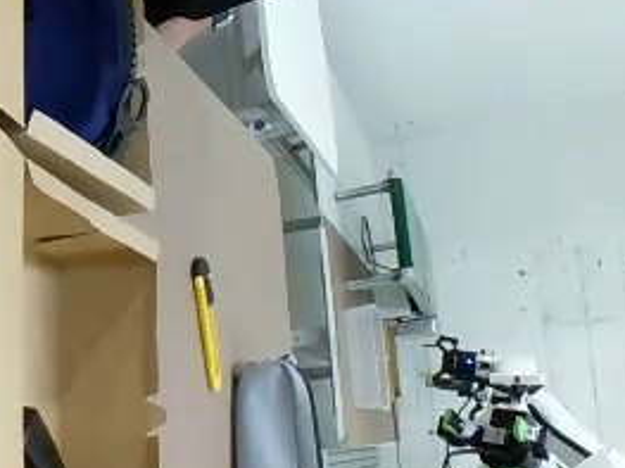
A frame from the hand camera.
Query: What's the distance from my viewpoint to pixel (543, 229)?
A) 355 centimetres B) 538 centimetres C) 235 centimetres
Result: A
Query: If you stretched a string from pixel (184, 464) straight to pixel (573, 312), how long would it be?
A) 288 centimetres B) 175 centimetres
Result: A
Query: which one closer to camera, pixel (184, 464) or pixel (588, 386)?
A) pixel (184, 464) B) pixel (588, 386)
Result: A
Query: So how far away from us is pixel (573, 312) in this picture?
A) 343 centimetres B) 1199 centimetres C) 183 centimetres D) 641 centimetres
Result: A
